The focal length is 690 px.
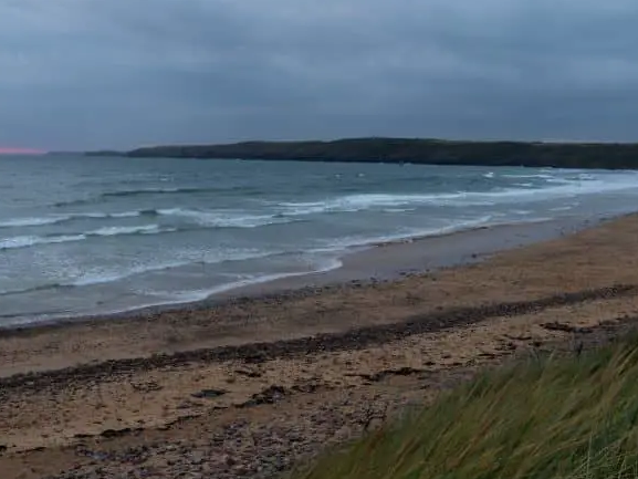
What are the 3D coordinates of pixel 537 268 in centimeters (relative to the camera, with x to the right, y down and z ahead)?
(553, 72, 1793)

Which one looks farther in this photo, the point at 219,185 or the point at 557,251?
the point at 219,185

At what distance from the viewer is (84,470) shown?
5.72m

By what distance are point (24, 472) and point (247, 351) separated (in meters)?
4.51

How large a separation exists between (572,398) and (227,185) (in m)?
63.7

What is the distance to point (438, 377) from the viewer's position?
8.40 meters

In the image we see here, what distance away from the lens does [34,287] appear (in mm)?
15794

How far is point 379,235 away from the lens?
2684 centimetres

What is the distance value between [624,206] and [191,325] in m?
34.0

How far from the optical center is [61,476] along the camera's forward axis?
5.59 m

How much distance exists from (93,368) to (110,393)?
1.22m

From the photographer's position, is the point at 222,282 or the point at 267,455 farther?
the point at 222,282

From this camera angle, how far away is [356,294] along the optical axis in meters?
14.6

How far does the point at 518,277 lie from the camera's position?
16.6 m

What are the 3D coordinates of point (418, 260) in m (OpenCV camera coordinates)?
(2.85, 0.61, 20.20)

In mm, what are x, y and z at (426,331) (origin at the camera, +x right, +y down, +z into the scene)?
(1689, 1457, 11127)

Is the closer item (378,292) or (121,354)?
(121,354)

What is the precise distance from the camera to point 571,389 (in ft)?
14.2

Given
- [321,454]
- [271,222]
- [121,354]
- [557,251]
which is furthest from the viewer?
[271,222]

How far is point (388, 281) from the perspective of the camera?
16367 millimetres

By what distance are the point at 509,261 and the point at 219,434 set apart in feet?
46.4

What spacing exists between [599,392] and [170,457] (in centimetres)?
353

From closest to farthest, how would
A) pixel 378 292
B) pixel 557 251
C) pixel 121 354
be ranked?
pixel 121 354 → pixel 378 292 → pixel 557 251
